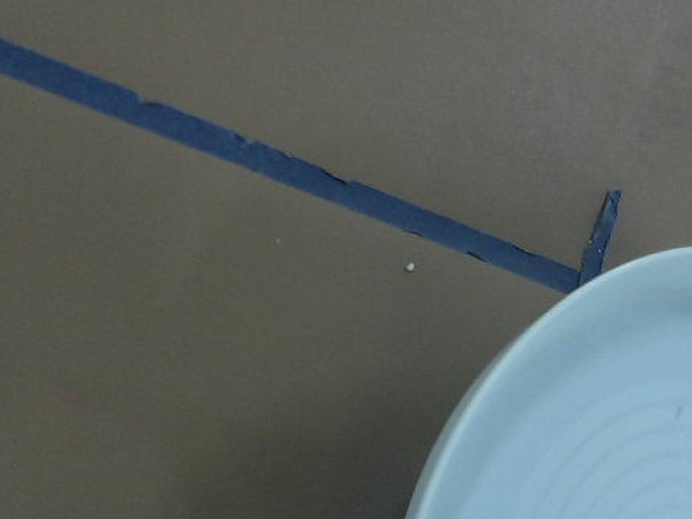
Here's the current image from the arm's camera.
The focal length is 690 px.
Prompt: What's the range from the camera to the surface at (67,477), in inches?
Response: about 7.6 inches

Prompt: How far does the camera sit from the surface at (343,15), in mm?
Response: about 237 millimetres

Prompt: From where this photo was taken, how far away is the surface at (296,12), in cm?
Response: about 23.1 centimetres

